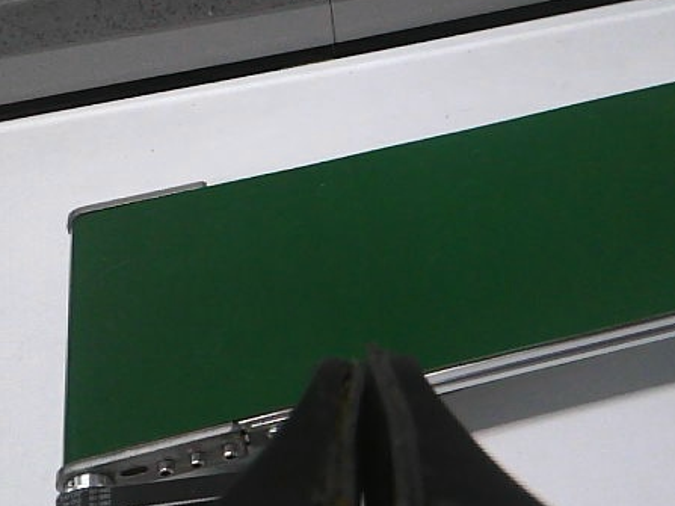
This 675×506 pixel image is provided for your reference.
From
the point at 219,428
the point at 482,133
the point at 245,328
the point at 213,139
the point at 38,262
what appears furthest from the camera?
the point at 213,139

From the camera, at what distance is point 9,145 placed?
57.0 cm

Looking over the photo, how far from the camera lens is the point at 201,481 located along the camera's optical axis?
1.091 ft

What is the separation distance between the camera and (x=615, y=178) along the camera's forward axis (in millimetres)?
398

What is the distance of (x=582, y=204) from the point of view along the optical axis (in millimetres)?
389

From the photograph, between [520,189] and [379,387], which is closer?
[379,387]

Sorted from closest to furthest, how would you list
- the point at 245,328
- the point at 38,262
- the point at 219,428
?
the point at 219,428
the point at 245,328
the point at 38,262

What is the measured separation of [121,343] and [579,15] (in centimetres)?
45.0

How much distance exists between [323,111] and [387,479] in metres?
0.49

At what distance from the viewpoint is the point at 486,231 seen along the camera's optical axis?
385 mm

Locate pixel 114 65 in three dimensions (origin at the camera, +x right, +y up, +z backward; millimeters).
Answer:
(-170, 143, -575)

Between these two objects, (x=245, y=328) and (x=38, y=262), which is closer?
(x=245, y=328)

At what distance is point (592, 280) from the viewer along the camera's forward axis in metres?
0.36

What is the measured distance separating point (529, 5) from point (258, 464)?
589mm

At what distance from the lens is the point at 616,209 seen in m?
0.39

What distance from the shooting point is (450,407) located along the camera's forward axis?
0.37 meters

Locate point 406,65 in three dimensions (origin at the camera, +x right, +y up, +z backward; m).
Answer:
(0.055, 0.148, -0.585)

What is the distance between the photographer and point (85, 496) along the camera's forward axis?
1.043 feet

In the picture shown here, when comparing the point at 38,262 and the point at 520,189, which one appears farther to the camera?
the point at 38,262

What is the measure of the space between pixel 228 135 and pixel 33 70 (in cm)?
15.4

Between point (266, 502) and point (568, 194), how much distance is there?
35.2 centimetres

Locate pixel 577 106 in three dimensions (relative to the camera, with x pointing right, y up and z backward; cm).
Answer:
(14.2, 8.7, -43.6)

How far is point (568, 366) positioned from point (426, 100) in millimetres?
267
